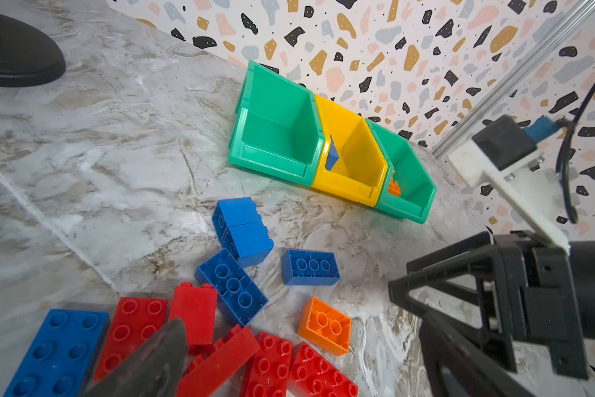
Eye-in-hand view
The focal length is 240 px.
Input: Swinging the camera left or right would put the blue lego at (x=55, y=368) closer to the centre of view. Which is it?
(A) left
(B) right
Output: (A)
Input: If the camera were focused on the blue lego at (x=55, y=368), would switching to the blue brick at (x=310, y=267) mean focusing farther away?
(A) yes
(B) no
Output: (A)
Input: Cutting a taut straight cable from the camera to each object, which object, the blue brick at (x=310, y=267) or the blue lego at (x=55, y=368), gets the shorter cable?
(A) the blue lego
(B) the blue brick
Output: (A)
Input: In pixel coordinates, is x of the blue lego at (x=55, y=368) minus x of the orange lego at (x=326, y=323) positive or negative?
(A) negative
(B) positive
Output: (A)
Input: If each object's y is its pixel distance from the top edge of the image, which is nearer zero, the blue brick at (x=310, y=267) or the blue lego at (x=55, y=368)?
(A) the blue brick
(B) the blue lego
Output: (A)
